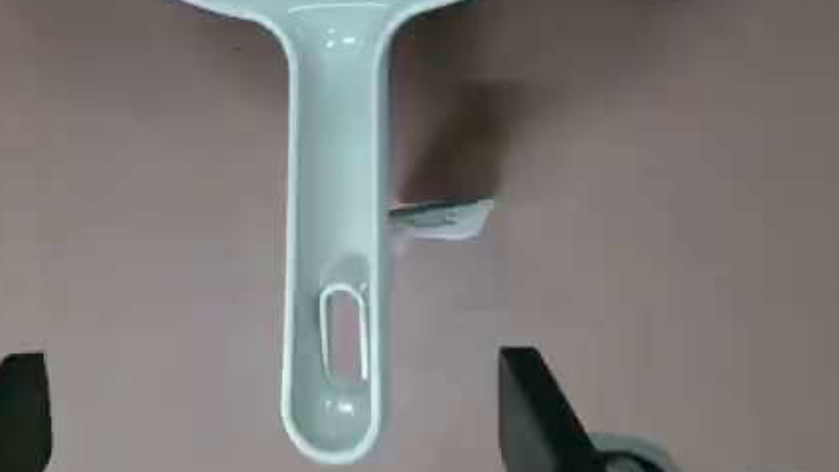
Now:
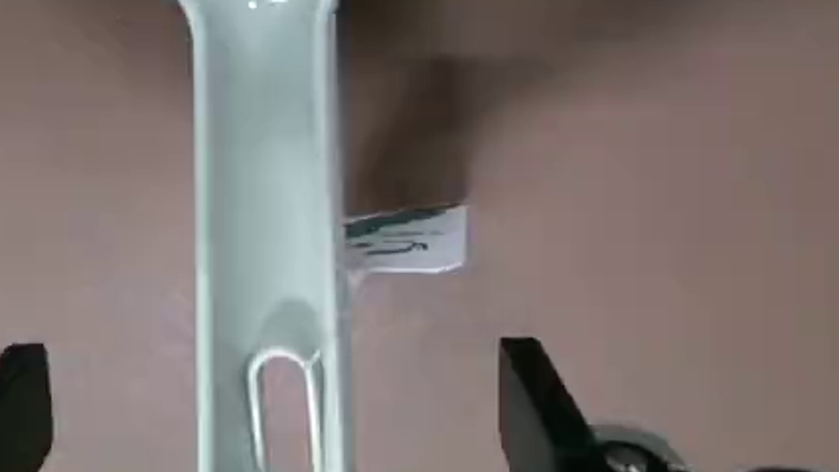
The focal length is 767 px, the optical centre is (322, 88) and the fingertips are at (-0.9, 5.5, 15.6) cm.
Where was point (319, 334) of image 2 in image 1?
[369, 276]
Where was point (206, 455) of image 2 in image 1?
[288, 354]
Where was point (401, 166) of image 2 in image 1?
[447, 165]
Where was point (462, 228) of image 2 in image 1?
[486, 211]
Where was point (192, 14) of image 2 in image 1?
[288, 51]
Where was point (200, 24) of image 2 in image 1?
[294, 58]
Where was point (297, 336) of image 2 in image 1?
[354, 277]
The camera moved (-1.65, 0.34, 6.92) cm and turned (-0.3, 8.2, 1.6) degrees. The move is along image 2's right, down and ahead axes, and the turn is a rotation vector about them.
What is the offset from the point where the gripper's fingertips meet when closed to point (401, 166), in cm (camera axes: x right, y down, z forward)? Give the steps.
Same point in image 1: (447, 165)
Lens distortion: small
With the camera's turn undone = (447, 165) rotated by (0.3, -8.2, -1.6) degrees = (338, 158)
Parallax in x = 338 - 401 = -63 px
Pixels from centre = 338 - 322 = 16 px
Depth = (focal length * move right - pixels from centre * move ahead) / parallax = (767 * (-1.65) - 16 * 6.92) / (-63) = (-1265.55 - 110.72) / (-63) = -1376.27 / (-63) = 21.8 cm
Right of the camera = (x - centre x) * depth / focal length = (401 - 322) * 21.8 / 767 = 2.2 cm
Down from the camera = (y - centre y) * depth / focal length = (166 - 88) * 21.8 / 767 = 2.2 cm
From the fingertips = (right, down, depth) - fingertips = (2.2, 2.2, 21.8) - (-0.9, 5.5, 15.6) = (3.1, -3.3, 6.2) cm
Between the fingers? no
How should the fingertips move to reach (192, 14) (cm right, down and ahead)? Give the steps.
Same point in image 1: (288, 51)
Lens distortion: small
With the camera's turn undone = (288, 51) rotated by (0.3, -8.2, -1.6) degrees = (175, 49)
Parallax in y = 49 - 14 = 35 px
Pixels from centre = 49 - 88 = -39 px
Depth = (focal length * move down - pixels from centre * move ahead) / parallax = (767 * 0.34 - (-39) * 6.92) / 35 = (260.78 - (-269.88)) / 35 = 530.66 / 35 = 15.2 cm
Right of the camera = (x - centre x) * depth / focal length = (192 - 322) * 15.2 / 767 = -2.6 cm
Down from the camera = (y - centre y) * depth / focal length = (14 - 88) * 15.2 / 767 = -1.5 cm
From the fingertips = (right, down, depth) - fingertips = (-2.6, -1.5, 15.2) - (-0.9, 5.5, 15.6) = (-1.7, -7.0, -0.4) cm
Between the fingers? no
